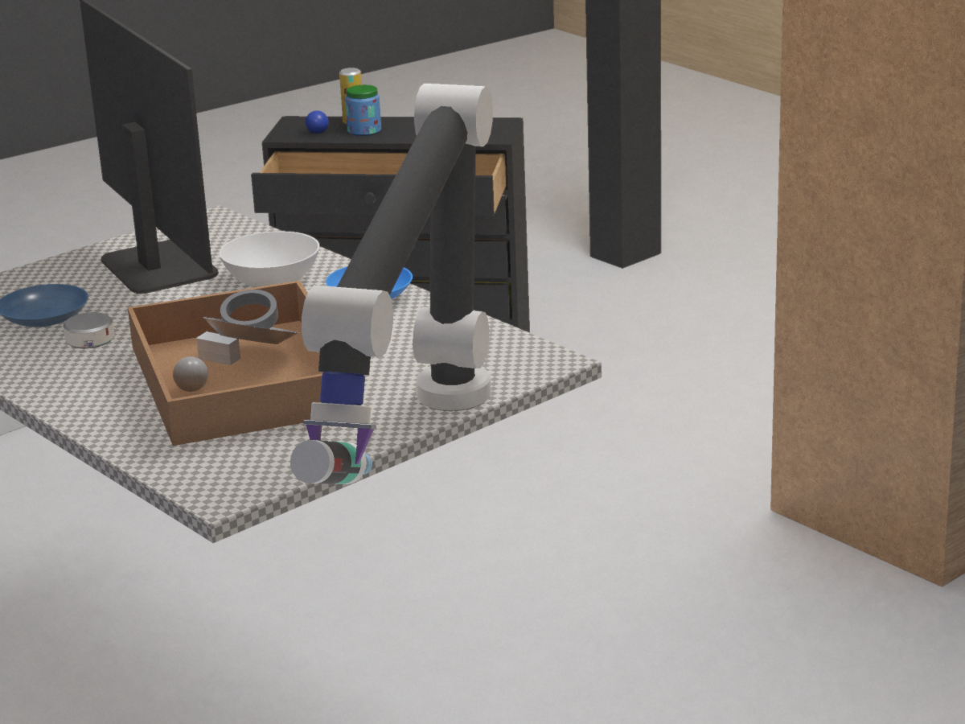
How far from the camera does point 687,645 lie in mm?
3728

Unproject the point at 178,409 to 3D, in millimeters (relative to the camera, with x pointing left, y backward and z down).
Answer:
(463, -2974, 73)

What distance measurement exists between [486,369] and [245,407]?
1.392ft

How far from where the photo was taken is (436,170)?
2.844 m

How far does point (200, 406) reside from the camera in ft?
9.788

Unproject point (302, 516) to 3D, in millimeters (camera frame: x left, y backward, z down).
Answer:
(392, -4254, 335)

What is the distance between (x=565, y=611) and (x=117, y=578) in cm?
94.0

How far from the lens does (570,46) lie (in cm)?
762.1

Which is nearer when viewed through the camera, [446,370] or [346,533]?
[446,370]

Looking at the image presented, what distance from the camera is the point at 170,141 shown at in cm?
342.3

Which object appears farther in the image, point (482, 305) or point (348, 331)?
point (482, 305)

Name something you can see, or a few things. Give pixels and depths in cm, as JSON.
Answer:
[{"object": "ball", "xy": [190, 374], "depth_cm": 313.0}, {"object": "bowl", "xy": [43, 304], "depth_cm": 351.7}]

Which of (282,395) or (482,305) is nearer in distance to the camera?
(282,395)

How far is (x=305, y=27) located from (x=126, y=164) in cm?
357.0

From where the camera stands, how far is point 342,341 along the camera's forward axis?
2.593 metres

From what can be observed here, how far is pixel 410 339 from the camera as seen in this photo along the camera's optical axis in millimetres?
3326

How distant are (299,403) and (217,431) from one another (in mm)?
134

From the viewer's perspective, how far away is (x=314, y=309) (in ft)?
8.517
